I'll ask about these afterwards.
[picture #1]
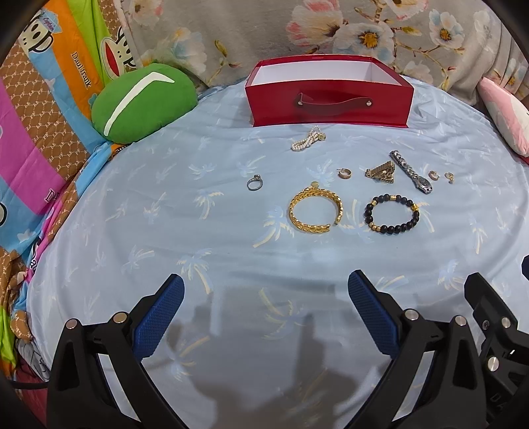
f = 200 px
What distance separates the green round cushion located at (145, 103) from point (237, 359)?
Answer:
650 mm.
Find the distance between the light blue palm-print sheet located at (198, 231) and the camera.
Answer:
225 mm.
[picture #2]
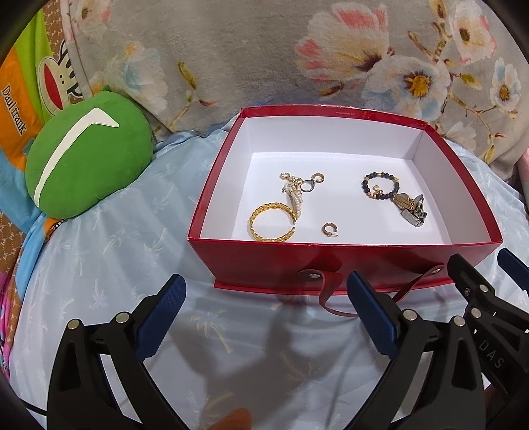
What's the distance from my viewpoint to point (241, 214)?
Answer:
267 mm.
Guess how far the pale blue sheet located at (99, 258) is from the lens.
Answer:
234 mm.
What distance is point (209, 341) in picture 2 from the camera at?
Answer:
164 mm.
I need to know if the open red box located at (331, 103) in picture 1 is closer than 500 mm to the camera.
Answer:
Yes.
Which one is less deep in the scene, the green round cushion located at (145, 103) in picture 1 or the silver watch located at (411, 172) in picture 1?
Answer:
The silver watch.
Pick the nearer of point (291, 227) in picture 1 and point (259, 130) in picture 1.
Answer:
Point (291, 227) in picture 1.
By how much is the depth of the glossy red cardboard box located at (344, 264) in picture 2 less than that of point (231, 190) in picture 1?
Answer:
118 mm.
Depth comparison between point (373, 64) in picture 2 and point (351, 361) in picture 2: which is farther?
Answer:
Point (373, 64) in picture 2.
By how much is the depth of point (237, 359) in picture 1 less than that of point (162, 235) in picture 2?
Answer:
128 mm.
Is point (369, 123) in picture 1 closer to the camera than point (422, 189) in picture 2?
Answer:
No.
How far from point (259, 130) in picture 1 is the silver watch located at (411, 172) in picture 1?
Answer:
275 mm.
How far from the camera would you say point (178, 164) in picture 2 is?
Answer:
352 mm.
